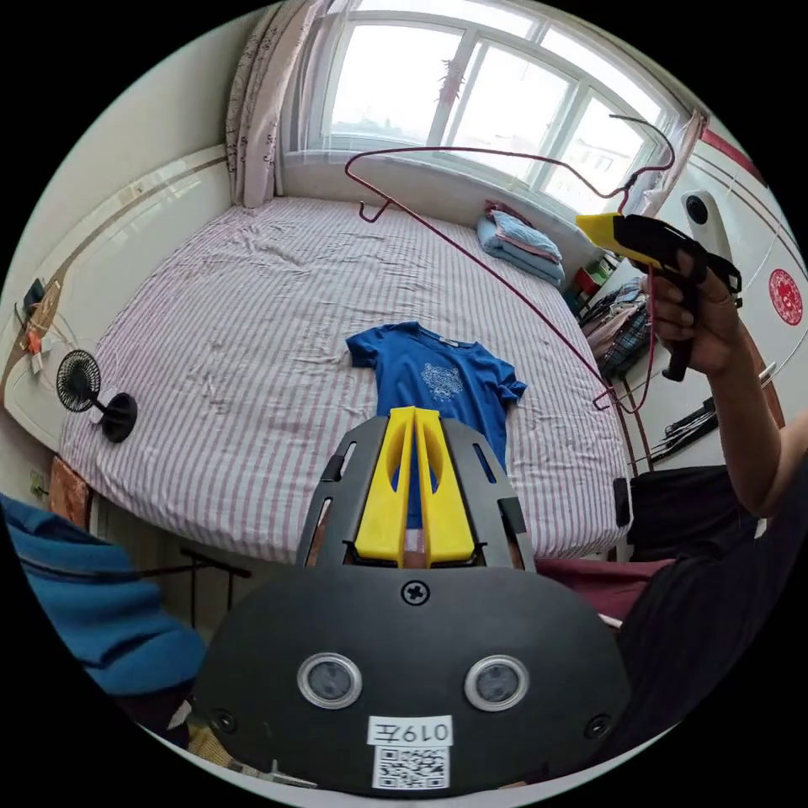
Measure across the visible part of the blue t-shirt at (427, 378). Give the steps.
Real size: about 58.8 cm
Opposite edges: (347, 344), (506, 412)
Apparent size = sqrt((506 - 347)^2 + (412 - 344)^2) = 173 px
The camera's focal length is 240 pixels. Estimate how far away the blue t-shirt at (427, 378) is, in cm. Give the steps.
Depth = focal length * real size / apparent size = 240 * 58.8 / 173 = 81.6 cm
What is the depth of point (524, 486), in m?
0.694
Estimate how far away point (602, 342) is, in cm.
142.8
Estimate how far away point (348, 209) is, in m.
1.334
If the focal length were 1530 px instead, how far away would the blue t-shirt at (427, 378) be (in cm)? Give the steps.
Depth = focal length * real size / apparent size = 1530 * 58.8 / 173 = 520.0 cm
